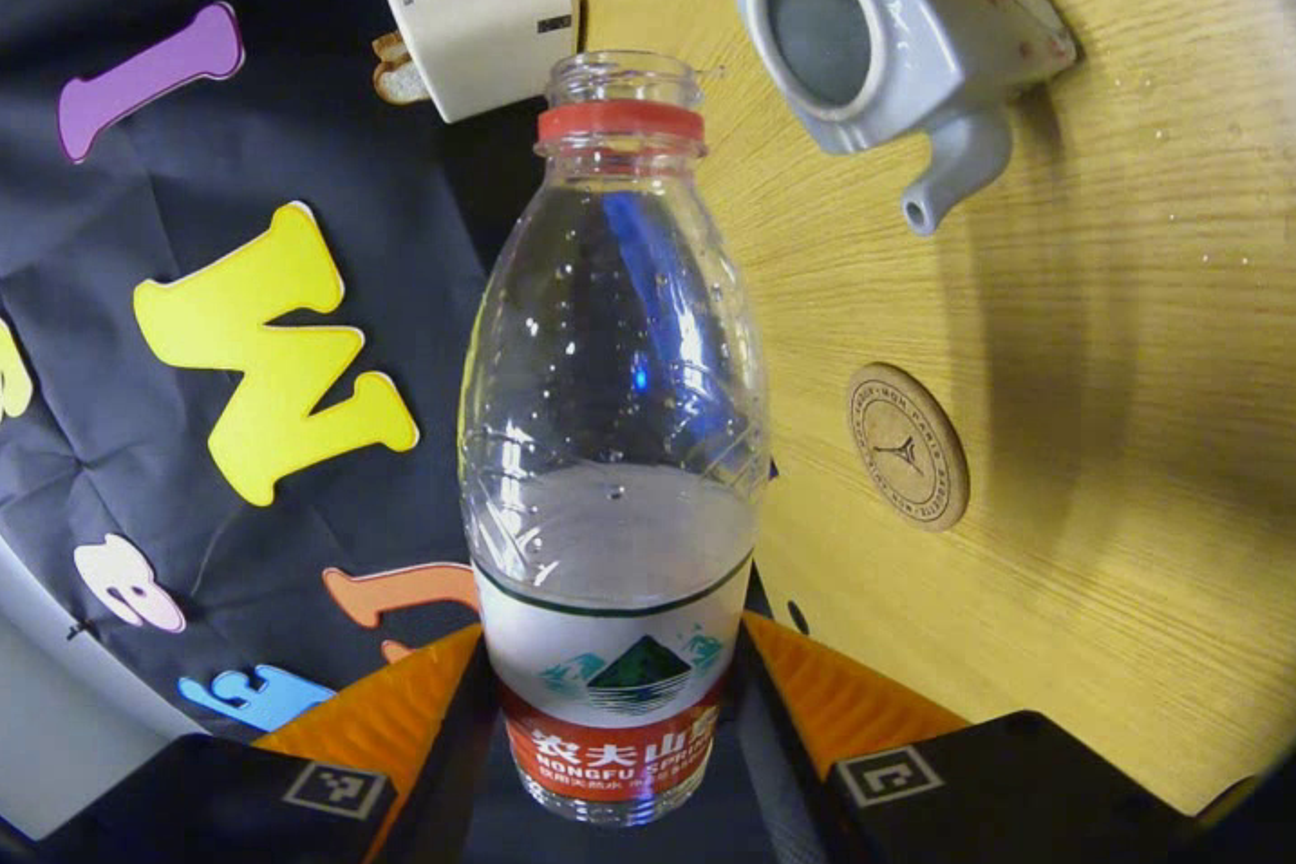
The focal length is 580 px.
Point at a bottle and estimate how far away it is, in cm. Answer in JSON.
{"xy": [613, 403], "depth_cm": 9.0}
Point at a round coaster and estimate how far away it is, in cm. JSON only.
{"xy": [902, 434], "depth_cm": 30.9}
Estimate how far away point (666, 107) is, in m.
0.093
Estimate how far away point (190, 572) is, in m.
0.678
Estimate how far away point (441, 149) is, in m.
0.572
